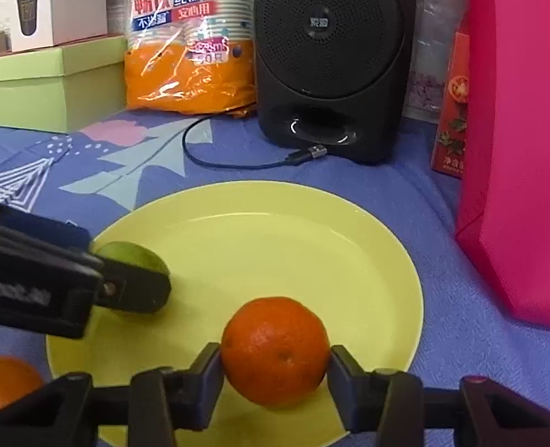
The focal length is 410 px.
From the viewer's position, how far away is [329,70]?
291mm

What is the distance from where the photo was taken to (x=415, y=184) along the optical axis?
290 mm

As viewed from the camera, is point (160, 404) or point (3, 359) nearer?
point (160, 404)

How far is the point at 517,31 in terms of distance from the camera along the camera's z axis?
0.16 metres

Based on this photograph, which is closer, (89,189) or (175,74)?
(89,189)

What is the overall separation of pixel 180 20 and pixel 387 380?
37.9cm

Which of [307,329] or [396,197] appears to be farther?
[396,197]

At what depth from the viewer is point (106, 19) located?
0.48m

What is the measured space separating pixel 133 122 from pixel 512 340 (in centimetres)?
38.6

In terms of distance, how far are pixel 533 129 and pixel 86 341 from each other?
0.24 metres

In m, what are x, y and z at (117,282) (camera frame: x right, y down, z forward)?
(-0.059, 0.022, 0.145)

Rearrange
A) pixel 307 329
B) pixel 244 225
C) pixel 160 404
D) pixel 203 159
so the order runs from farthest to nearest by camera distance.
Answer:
pixel 203 159, pixel 244 225, pixel 307 329, pixel 160 404

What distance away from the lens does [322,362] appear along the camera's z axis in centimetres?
12.7

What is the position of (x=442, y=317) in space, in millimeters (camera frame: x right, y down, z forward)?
(84, 46, 189)

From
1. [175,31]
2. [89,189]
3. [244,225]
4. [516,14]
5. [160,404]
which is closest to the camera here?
[160,404]

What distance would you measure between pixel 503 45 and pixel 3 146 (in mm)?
463

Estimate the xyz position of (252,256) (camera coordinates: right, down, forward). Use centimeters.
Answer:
(-1.3, 1.9, 23.5)

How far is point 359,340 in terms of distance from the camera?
18.5 cm

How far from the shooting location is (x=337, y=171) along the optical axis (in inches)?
12.15

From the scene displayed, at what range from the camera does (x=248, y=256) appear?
235mm

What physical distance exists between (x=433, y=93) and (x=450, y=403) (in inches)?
14.86

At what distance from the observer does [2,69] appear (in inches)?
15.15

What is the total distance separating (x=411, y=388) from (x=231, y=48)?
35.7 centimetres
